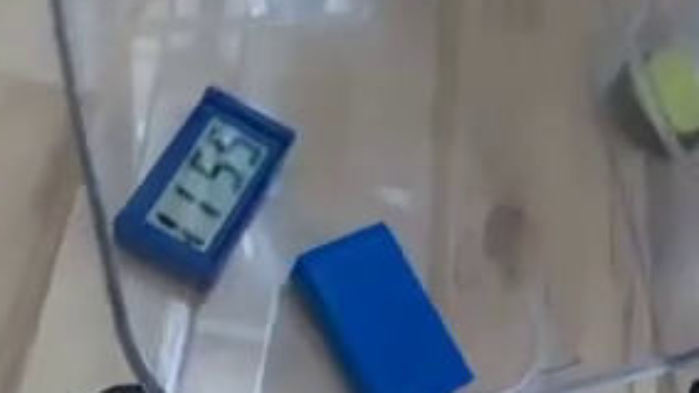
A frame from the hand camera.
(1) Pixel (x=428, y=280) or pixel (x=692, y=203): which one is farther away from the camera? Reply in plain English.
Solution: Pixel (x=692, y=203) is further.
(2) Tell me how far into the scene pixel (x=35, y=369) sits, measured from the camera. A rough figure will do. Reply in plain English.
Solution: I'd say 238mm.
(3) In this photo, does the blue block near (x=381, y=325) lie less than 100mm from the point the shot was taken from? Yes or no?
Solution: no
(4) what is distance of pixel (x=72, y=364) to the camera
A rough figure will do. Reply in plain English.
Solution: 241mm or so.
